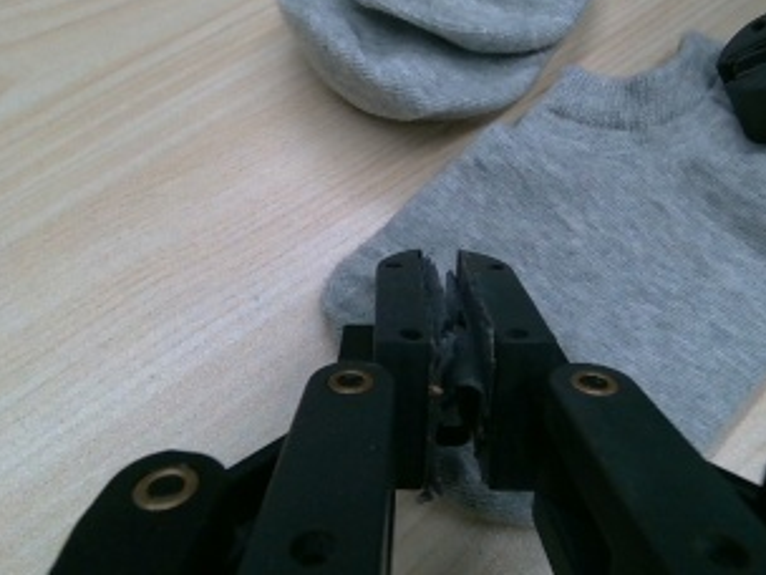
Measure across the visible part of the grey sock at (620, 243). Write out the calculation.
Physical size ≈ 8.2 cm
Opposite edges: (495, 128), (765, 375)
Size in the image = √((765 - 495)² + (375 - 128)²) = 366 px
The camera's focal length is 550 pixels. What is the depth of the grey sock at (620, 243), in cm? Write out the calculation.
Depth = focal length × physical size / size in the image = 550 × 8.2 / 366 = 12.3 cm
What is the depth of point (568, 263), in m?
0.117
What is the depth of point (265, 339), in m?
0.116
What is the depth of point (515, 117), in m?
0.149
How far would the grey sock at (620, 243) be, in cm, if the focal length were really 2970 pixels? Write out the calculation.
Depth = focal length × physical size / size in the image = 2970 × 8.2 / 366 = 66.5 cm
